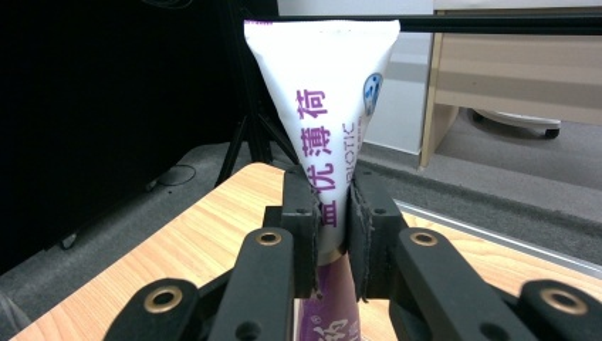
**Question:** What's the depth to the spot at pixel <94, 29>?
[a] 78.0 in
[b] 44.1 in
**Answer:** b

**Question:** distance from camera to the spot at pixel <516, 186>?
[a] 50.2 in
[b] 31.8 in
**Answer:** a

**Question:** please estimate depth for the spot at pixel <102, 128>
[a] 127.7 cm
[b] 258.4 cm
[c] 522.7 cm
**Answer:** a

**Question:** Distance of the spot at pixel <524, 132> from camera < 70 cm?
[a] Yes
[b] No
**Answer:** b

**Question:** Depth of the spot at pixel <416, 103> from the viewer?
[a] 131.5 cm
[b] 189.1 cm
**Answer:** a

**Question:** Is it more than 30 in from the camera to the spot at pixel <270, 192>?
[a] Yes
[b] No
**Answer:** b

